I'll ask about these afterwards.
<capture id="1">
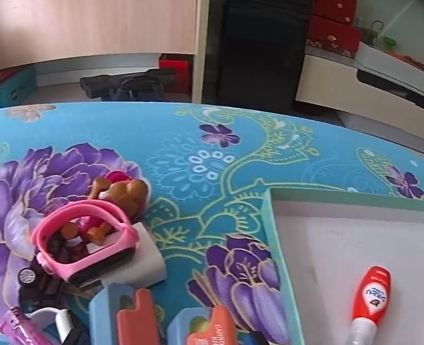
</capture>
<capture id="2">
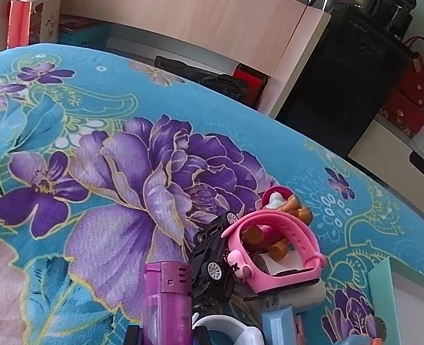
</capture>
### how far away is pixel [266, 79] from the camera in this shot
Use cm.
141.9 cm.

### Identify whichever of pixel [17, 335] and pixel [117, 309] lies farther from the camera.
Pixel [117, 309].

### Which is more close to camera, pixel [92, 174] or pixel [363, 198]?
Pixel [92, 174].

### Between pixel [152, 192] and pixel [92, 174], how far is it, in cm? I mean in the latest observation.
4.7 cm.

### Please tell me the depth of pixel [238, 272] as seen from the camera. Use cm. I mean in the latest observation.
15.8 cm.

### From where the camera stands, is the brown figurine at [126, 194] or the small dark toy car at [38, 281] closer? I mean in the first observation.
The small dark toy car.

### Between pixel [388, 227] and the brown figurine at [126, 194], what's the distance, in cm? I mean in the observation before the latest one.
25.7 cm.

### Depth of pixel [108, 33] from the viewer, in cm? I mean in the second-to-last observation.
123.4 cm.

